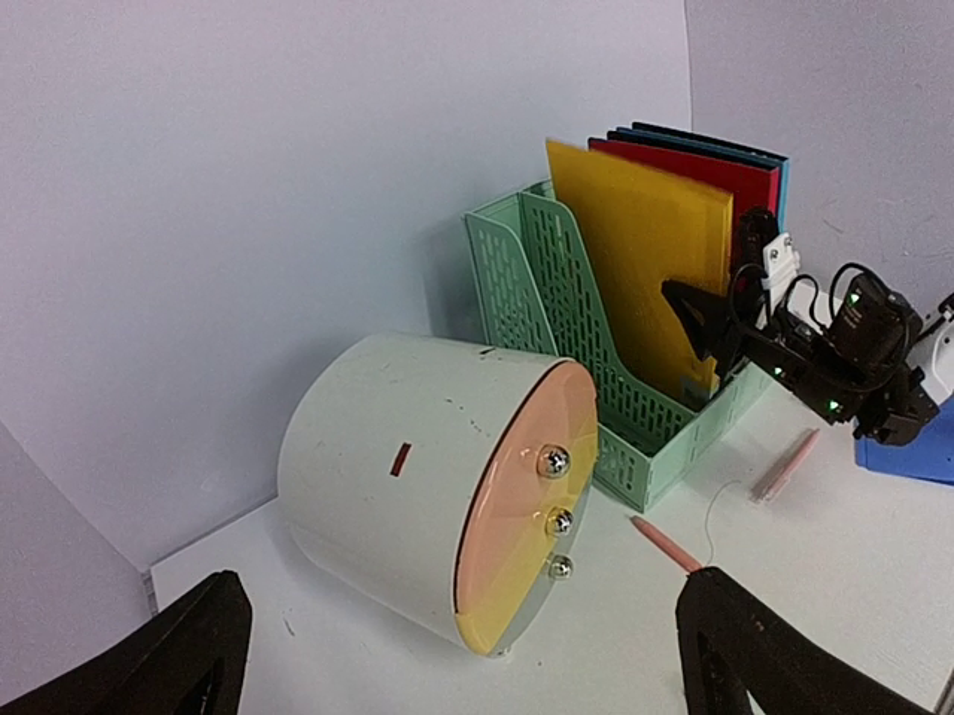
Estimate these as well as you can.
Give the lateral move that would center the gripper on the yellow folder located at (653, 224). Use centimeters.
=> right 17.0
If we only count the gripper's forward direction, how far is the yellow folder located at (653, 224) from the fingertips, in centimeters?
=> 37.1
